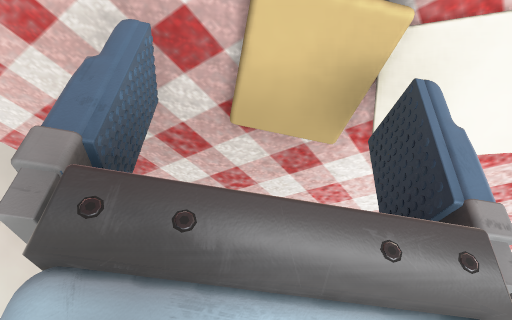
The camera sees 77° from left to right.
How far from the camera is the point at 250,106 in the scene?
0.528ft

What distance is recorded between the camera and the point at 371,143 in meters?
0.143

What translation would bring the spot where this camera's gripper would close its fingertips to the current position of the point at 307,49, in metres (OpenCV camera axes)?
(0.013, -0.017, 0.003)

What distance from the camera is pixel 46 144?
7.3 cm

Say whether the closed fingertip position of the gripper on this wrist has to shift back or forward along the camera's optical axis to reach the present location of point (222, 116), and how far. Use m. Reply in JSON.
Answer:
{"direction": "forward", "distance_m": 0.050}

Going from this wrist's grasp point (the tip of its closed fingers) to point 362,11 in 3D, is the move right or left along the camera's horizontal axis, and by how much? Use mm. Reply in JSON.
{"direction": "right", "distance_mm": 30}

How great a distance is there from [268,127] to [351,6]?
0.241 ft

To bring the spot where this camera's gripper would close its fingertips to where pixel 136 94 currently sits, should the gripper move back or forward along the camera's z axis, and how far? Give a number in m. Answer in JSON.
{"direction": "back", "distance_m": 0.025}

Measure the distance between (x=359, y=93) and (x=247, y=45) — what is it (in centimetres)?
5.5

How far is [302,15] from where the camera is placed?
4.72 inches

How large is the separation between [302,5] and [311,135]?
7.2 cm

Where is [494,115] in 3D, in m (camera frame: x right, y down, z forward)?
(0.118, -0.022, 0.159)

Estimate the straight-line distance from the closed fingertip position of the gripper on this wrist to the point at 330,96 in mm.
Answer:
35

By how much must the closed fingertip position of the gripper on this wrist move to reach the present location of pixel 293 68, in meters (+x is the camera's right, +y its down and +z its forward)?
(0.008, -0.012, 0.011)

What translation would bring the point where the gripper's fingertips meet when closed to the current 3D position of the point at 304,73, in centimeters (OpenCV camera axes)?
(1.3, -1.0, 1.3)

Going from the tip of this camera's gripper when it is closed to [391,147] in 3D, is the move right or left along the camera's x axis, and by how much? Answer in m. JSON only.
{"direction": "right", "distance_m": 0.045}

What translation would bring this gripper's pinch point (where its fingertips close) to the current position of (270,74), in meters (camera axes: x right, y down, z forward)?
(-0.002, -0.010, 0.015)

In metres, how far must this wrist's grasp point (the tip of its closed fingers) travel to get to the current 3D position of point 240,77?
0.026

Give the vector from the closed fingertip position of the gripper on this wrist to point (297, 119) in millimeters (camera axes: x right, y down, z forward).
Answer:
(13, 7, 37)

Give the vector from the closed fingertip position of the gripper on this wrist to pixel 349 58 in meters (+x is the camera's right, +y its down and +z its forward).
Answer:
(0.030, -0.014, 0.004)
